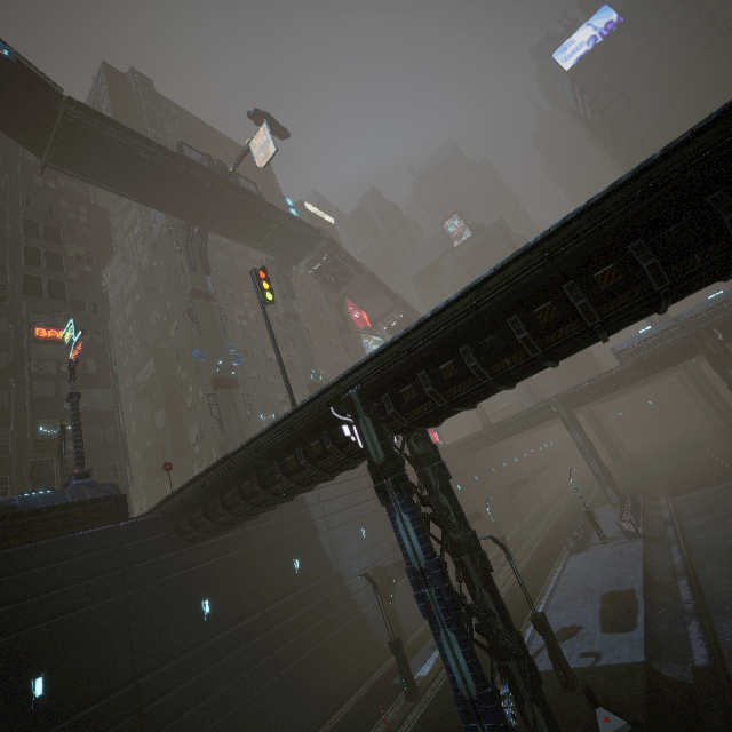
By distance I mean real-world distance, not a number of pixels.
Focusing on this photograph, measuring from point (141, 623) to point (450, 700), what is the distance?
44.7ft

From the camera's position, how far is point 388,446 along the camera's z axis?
11.0 metres

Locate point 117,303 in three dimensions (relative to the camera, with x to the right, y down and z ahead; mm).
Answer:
(-33198, -8319, 48844)

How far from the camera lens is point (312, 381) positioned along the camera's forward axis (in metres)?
38.2

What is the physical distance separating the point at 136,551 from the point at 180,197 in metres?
28.6

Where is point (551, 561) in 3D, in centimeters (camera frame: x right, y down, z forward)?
(1454, 1525, 2862)

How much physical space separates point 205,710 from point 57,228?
37.3 metres

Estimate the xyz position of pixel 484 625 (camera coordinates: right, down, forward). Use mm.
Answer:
(3224, 7056, 9969)

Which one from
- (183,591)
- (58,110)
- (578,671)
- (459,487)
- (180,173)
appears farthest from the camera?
(459,487)

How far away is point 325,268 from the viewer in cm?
4441

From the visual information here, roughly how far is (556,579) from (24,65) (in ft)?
155

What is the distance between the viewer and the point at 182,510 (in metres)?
16.5

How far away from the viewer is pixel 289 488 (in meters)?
13.7

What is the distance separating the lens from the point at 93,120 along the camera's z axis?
25.2m

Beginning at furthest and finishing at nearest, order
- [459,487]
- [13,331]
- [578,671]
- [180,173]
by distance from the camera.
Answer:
[459,487], [180,173], [13,331], [578,671]

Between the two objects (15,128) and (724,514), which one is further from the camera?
(724,514)

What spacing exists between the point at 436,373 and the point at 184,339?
34.5m

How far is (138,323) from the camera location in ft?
147

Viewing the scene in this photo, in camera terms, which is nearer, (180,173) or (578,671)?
(578,671)

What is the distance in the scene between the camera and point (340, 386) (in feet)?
37.1

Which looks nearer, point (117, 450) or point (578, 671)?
point (578, 671)

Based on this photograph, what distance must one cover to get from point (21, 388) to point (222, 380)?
42.1 feet

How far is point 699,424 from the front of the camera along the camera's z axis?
2872 inches
